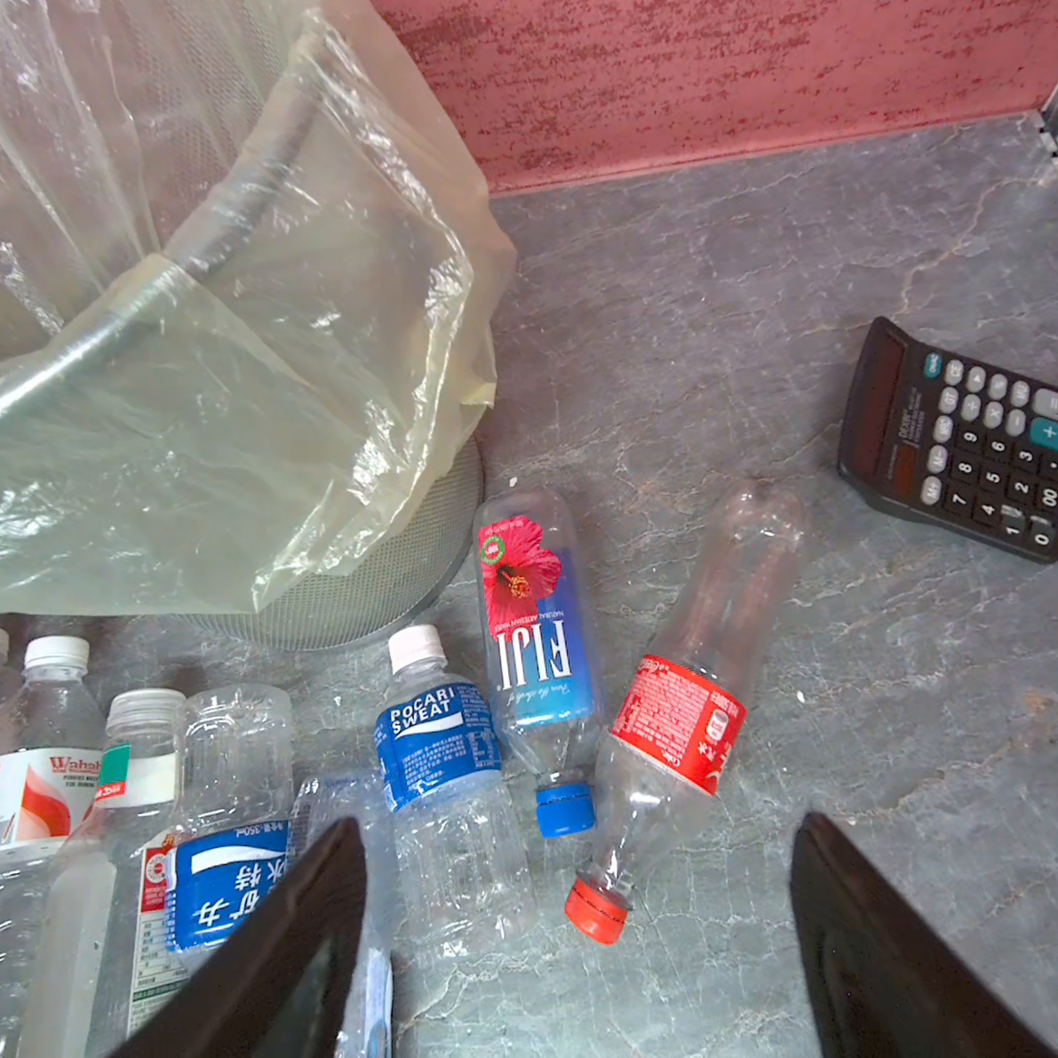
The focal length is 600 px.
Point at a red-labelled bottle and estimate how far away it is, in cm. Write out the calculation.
Position in the image: (665, 749)
Opposite edges: (629, 690), (739, 732)
Apparent size = sqrt((739 - 629)**2 + (732 - 690)**2) = 118 px
Real size ~ 6.0 cm
Distance = focal length * real size / apparent size = 600 * 6.0 / 118 = 30.5 cm
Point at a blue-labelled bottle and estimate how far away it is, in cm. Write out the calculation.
Position in the image: (536, 616)
Opposite edges: (486, 669), (590, 658)
Apparent size = sqrt((590 - 486)**2 + (669 - 658)**2) = 105 px
Real size ~ 5.8 cm
Distance = focal length * real size / apparent size = 600 * 5.8 / 105 = 33.1 cm
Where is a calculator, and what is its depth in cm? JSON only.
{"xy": [956, 430], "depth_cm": 38.5}
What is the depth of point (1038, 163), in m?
0.48
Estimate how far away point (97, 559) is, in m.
0.18
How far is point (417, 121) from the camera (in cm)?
19.0
